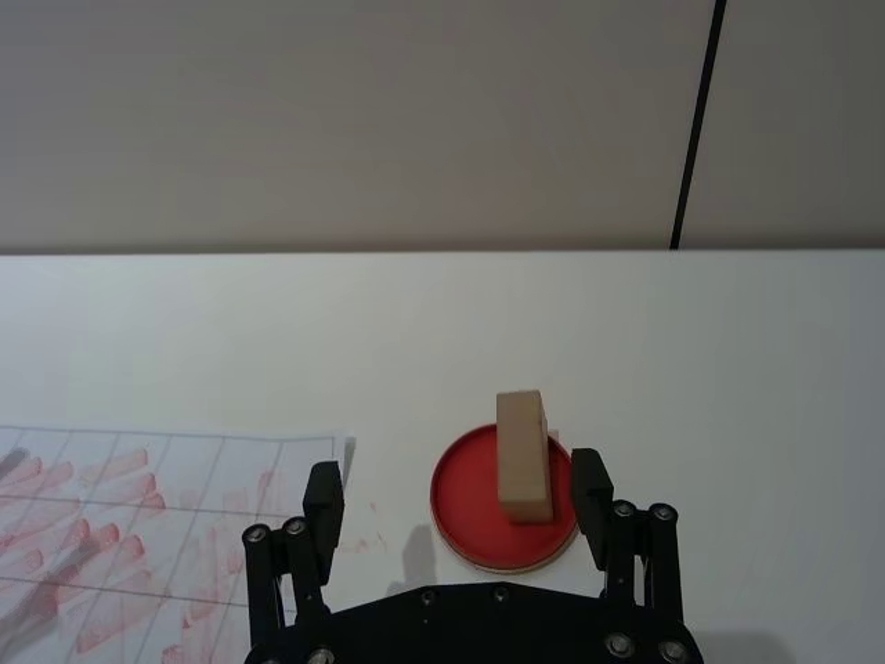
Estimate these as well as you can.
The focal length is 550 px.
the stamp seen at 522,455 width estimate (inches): 0.9
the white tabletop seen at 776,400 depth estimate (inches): 10.5
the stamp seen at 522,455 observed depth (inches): 9.1
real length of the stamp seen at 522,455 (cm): 5.8
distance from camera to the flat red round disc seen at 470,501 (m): 0.255
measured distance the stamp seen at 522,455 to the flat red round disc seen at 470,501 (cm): 4.1
